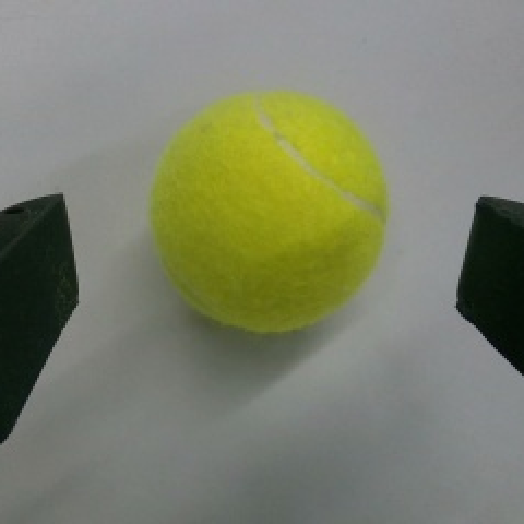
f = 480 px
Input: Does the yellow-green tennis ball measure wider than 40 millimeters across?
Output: yes
